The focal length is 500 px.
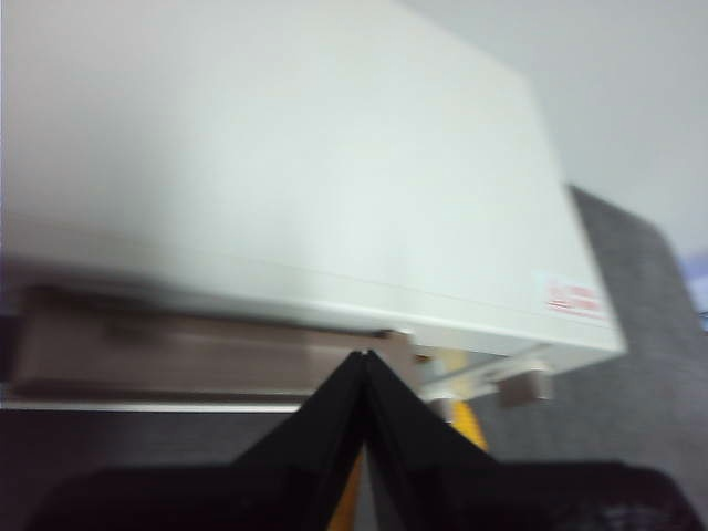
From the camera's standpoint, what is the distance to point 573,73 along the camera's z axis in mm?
610

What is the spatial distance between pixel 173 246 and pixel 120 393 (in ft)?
0.144

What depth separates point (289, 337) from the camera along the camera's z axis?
0.572 feet

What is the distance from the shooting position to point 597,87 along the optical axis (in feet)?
2.079

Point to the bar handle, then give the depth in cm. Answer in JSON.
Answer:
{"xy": [200, 354], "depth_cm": 15.4}

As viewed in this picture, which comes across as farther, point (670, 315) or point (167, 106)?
point (670, 315)

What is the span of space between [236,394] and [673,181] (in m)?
0.904

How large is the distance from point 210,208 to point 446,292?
0.336 ft

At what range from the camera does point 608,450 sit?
1.905ft

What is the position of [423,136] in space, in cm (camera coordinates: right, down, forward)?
(3.1, -6.6, 25.5)

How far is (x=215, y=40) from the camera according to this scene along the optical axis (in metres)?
0.202

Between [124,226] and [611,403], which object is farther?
[611,403]

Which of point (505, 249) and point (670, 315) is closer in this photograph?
point (505, 249)

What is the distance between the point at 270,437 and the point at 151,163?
0.107 m

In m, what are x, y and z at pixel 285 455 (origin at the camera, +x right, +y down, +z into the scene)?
(-0.012, 0.031, 0.081)

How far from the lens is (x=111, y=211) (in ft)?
0.474

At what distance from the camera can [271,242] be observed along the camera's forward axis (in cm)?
17.2

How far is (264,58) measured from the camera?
214mm
